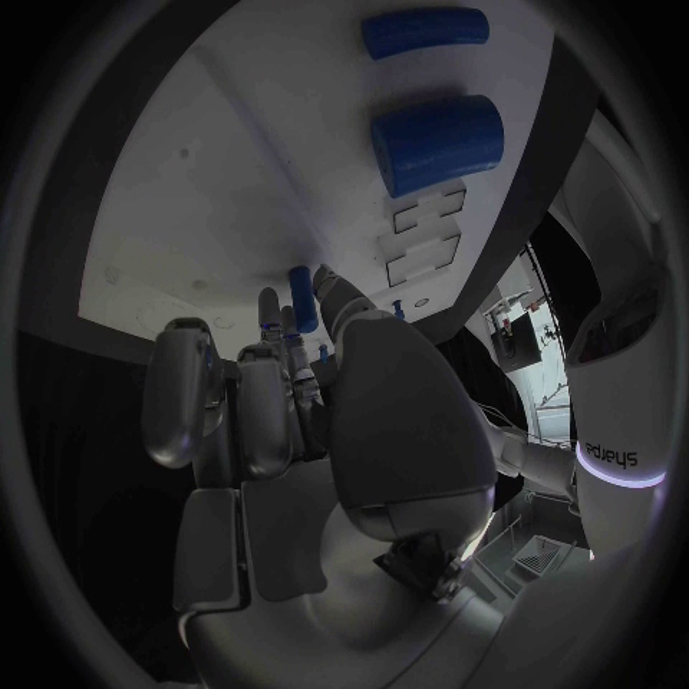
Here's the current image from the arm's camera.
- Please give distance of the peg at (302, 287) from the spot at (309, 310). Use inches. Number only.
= 0.6
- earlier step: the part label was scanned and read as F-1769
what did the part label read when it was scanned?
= it read F-1769
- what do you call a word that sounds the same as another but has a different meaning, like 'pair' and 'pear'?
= that's called a homophone.
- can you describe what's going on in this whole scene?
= a grey robotic hand with jointed fingers reaches toward a pale work surface, seen through a round wide-angle view. several blue cylindrical pieces are on or near the surface, along with some black-outlined shapes. a white robot arm with a glowing ring is on the right, and the edges of the picture are dark.
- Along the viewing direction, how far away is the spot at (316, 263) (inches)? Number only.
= 5.4
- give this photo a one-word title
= robotics
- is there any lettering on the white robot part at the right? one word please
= yes
